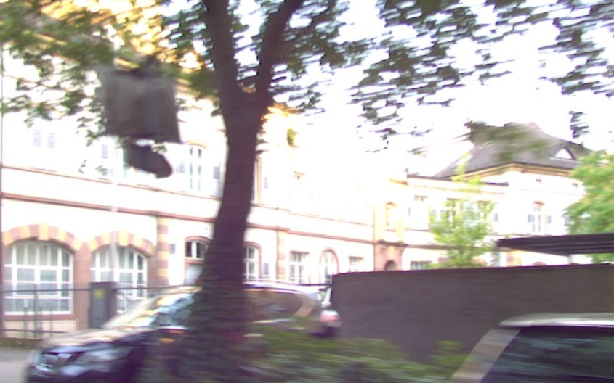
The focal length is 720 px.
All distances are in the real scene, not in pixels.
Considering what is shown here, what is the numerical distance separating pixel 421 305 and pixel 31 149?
49.6 ft

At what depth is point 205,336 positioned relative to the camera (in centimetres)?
622

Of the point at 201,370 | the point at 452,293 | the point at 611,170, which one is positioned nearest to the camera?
the point at 201,370

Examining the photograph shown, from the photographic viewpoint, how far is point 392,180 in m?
39.2

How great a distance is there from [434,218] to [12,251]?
23.3 meters

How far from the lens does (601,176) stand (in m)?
32.2

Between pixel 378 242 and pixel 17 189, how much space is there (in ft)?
68.3

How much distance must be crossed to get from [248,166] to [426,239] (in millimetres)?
35717

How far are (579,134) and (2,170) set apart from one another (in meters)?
17.2

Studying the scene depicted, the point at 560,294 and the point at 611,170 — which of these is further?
the point at 611,170

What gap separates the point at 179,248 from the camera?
26846 millimetres

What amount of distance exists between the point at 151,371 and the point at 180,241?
20749mm

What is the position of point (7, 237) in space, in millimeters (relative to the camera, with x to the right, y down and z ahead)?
(-9028, 1320, 21302)

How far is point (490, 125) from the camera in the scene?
420 inches

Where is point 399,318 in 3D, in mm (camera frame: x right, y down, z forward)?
(1522, 2039, 11930)

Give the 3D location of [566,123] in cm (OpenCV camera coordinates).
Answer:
(349, -86, 1029)

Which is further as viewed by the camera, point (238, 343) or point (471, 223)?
point (471, 223)

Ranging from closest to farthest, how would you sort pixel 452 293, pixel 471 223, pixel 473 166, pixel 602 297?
pixel 602 297 < pixel 452 293 < pixel 471 223 < pixel 473 166

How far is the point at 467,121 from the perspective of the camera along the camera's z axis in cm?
1042

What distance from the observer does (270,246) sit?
1225 inches

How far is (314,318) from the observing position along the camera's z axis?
8.25 metres

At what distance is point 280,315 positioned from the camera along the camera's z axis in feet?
18.6

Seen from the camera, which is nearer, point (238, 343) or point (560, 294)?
point (238, 343)
